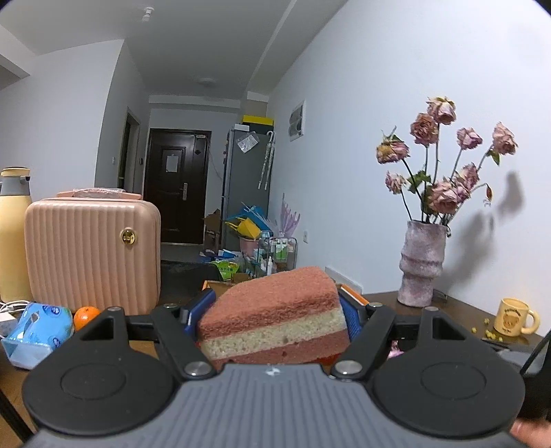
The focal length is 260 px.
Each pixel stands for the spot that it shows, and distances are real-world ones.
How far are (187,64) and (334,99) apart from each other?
7.899ft

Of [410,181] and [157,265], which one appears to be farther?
[410,181]

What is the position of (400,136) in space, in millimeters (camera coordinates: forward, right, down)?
(1010, 570, -420)

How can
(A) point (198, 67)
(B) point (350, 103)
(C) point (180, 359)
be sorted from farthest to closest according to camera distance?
(A) point (198, 67) > (B) point (350, 103) > (C) point (180, 359)

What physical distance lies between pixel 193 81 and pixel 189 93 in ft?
1.755

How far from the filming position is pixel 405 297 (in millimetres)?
655

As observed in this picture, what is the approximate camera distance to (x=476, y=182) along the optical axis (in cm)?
49.5

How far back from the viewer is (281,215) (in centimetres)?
265.9

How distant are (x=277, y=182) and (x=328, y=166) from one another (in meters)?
1.231

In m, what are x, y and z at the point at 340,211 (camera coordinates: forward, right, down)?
(1.555, 0.405, -0.118)

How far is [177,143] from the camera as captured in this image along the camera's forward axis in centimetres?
434.7

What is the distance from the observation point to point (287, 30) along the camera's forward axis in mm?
1882

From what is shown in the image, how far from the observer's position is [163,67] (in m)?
2.850

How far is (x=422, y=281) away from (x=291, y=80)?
265.9cm

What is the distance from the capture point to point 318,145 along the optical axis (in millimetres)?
1871

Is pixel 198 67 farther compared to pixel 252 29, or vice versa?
pixel 198 67

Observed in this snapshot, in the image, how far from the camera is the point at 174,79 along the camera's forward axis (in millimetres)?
3269

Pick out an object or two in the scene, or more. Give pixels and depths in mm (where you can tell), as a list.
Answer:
- pink ribbed case (93, 255): 391 mm
- sponge (272, 317): 109 mm
- yellow mug (513, 317)
- desk (458, 310): 590 mm
